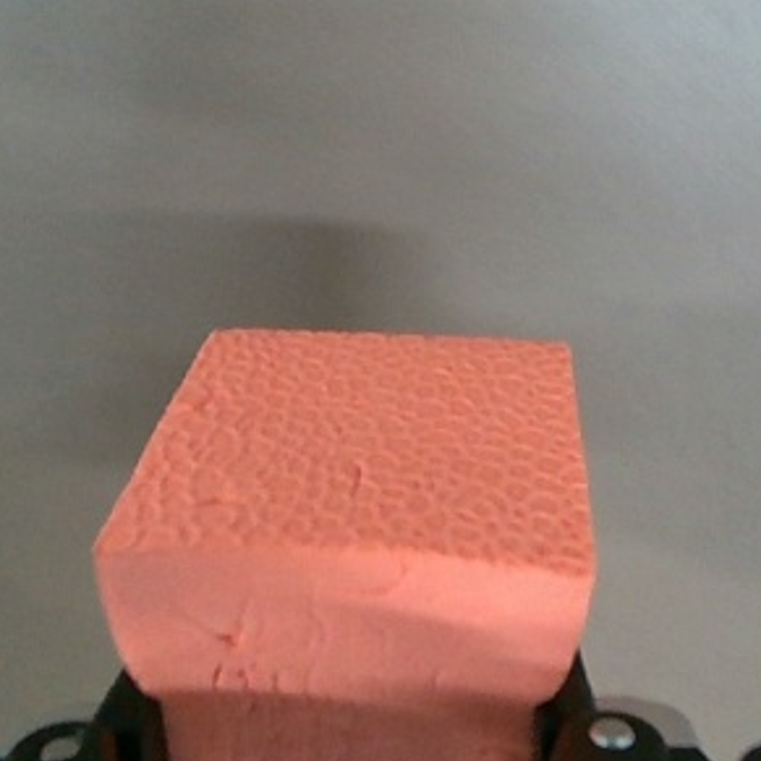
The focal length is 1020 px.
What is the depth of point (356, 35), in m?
0.251
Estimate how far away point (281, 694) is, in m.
0.129
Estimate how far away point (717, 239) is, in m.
0.258
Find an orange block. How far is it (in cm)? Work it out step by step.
Pixel: (346, 542)
Endpoints: (108, 615), (584, 615)
Span in pixels = 584 - 108 = 476 px
Actual span ≈ 5.8 cm
Distance = focal length · actual span / span in pixels = 1020 · 5.8 / 476 = 12.4 cm
